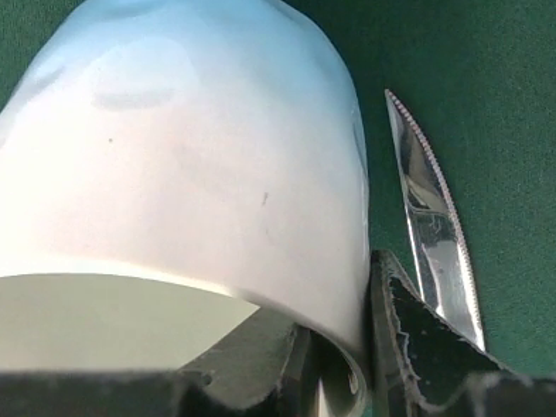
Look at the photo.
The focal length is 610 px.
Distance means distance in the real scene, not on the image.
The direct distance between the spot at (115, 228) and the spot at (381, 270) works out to 5.5 centimetres.
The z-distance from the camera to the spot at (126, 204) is 9.6 centimetres.
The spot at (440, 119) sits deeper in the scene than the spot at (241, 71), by 6.2 centimetres.
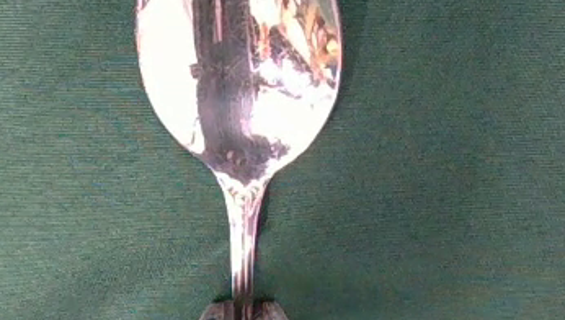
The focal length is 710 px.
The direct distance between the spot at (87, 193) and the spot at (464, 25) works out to 7.8 centimetres.
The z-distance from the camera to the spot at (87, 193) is 14.2 centimetres.
